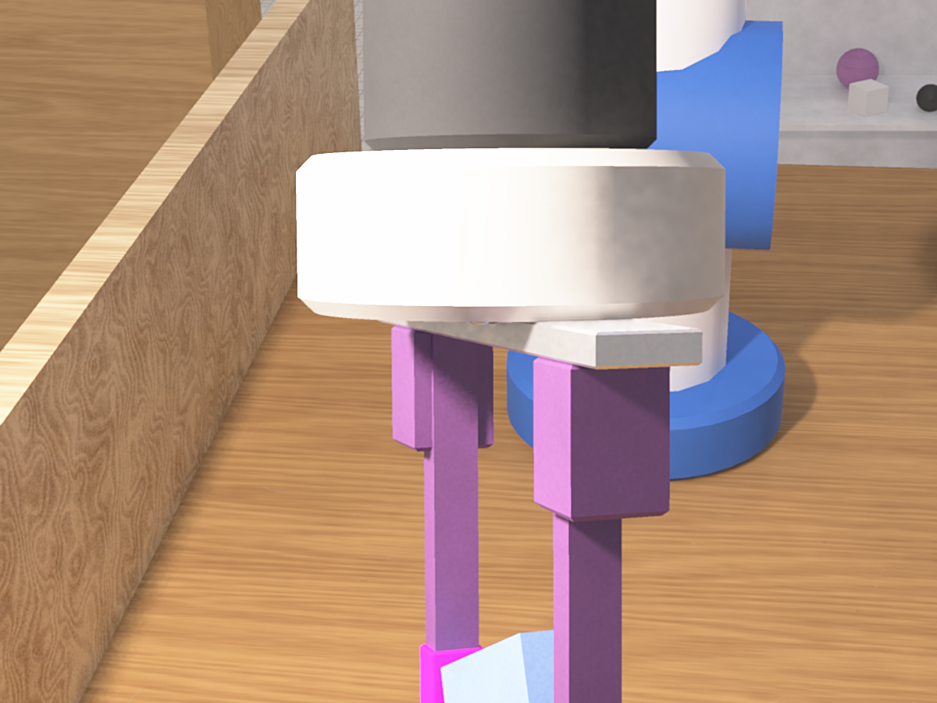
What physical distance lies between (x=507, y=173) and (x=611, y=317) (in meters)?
0.03

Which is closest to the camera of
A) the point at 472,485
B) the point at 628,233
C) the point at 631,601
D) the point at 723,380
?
the point at 628,233

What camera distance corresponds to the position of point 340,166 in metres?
0.31

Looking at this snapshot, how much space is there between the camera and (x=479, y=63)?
30.7 centimetres

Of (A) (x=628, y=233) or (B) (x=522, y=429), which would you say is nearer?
(A) (x=628, y=233)

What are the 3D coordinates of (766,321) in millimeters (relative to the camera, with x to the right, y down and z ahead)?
(168, -17, 972)

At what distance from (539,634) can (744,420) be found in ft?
1.67

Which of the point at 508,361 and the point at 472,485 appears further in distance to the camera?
the point at 508,361

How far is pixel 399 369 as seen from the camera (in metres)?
0.38

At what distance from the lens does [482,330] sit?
327mm

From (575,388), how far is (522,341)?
23mm

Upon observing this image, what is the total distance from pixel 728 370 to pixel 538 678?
538mm

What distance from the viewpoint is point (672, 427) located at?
0.81 metres

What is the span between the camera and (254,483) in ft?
2.73

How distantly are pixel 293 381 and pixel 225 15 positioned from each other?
3.659 feet

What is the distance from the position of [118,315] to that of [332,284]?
423 mm

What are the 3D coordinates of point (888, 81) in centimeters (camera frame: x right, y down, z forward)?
(67.7, -43.4, 277.0)

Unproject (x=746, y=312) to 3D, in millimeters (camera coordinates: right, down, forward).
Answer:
(159, -22, 982)

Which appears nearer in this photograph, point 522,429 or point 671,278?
point 671,278

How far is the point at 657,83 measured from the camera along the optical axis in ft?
2.50

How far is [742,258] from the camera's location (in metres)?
1.05

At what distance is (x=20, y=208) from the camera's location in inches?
79.41

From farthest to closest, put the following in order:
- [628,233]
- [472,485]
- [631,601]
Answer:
[631,601] > [472,485] > [628,233]
